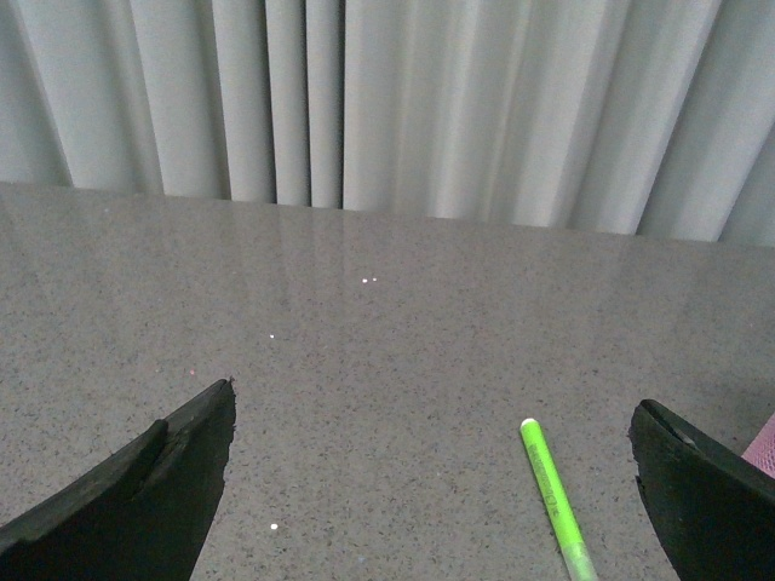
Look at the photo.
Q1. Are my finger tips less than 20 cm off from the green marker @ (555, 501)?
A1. No.

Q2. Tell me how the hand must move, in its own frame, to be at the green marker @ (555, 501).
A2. Right by 10.2 cm, then down by 20.4 cm, then forward by 12.8 cm.

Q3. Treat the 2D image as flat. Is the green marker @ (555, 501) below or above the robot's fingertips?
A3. Below.

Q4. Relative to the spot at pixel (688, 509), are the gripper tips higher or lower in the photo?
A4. Higher.

